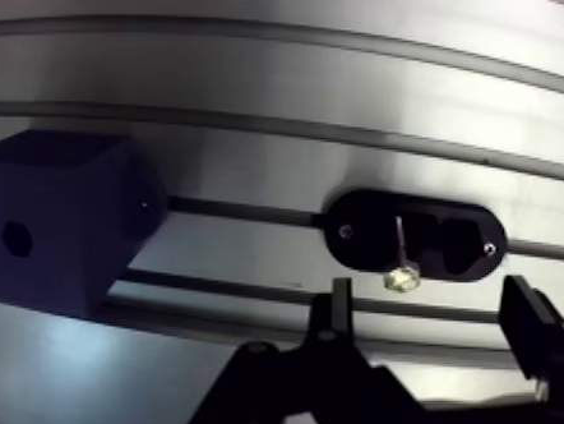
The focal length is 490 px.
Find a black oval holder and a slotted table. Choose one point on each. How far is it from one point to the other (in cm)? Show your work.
Black oval holder: pixel (415, 239), depth: about 26.4 cm
Slotted table: pixel (314, 78), depth: about 24.0 cm
Gap across the image: about 9.8 cm
Depth gap = 26.4 - 24.0 = 2.4 cm
Straight-line distance = sqrt(gap across the image^2 + depth gap^2) = sqrt(9.8^2 + 2.4^2) = 10.1 cm
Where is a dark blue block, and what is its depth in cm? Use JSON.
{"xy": [45, 230], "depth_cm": 19.6}
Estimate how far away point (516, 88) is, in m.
0.24
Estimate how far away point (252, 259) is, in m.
0.28
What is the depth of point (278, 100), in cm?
24.5
